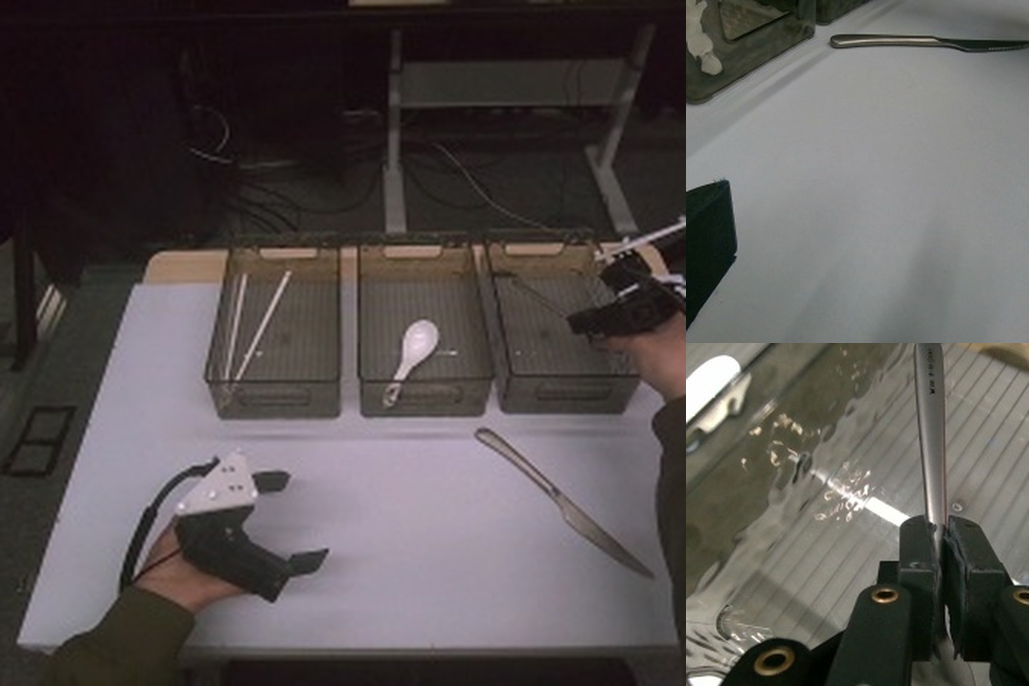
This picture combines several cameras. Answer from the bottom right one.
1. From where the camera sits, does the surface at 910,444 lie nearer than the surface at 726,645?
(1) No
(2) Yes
1
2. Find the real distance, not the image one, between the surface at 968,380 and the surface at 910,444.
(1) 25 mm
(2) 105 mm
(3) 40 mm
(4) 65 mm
4
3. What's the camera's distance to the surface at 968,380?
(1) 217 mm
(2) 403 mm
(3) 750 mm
1
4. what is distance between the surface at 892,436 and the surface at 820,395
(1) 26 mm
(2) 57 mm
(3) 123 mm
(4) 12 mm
2
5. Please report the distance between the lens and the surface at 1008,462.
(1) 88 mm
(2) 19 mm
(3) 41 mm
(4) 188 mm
4
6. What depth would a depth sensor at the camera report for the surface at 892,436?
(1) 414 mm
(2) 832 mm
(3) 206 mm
3
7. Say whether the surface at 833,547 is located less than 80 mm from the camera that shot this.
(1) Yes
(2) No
2
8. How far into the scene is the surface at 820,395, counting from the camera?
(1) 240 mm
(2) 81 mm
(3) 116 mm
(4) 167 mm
4
